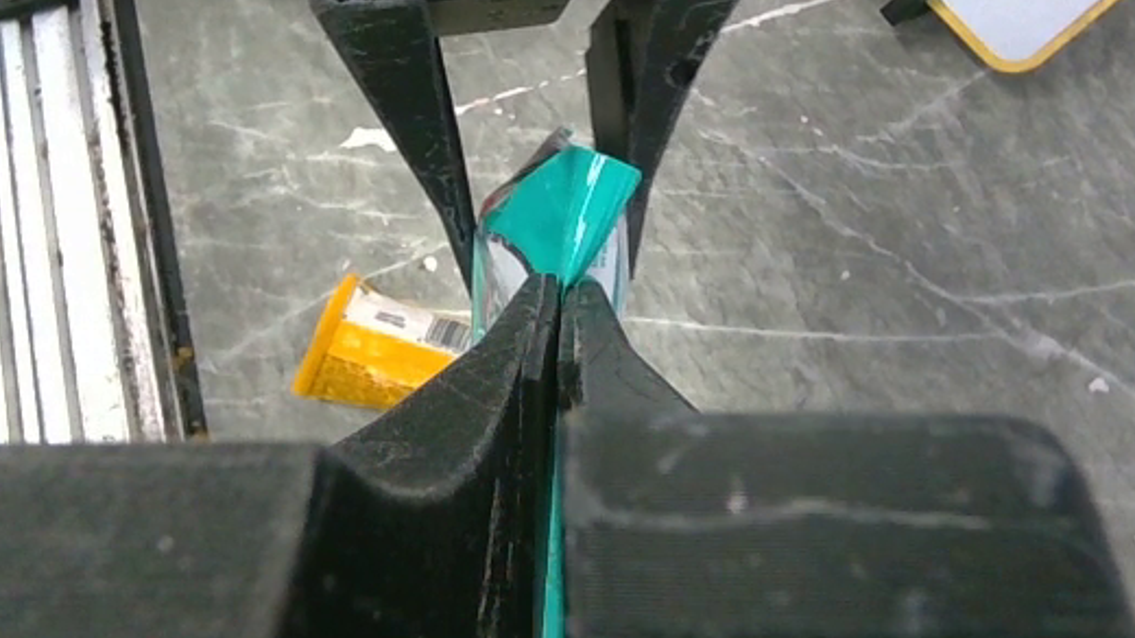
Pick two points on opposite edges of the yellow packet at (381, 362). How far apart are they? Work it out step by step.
True size: about 5.4 cm
Edge pixels: (363, 405), (406, 305)
Size in the image = sqrt((406 - 363)^2 + (405 - 305)^2) = 109 px
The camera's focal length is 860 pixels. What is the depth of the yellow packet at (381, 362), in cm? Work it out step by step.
Depth = focal length * true size / size in the image = 860 * 5.4 / 109 = 42.6 cm
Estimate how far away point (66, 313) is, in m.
0.47
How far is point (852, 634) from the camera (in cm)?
3.0
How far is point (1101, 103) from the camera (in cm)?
49.8
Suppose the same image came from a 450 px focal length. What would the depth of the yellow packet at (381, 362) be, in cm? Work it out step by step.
Depth = focal length * true size / size in the image = 450 * 5.4 / 109 = 22.3 cm
